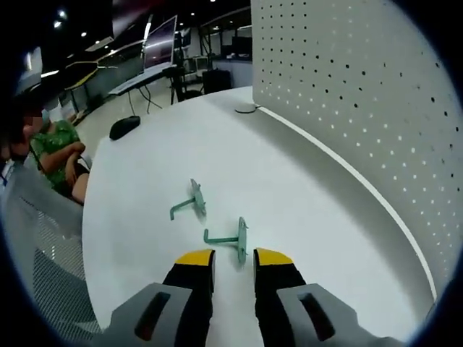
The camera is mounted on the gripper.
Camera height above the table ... 14.7 centimeters.
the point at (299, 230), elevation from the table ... 0.0 centimeters.
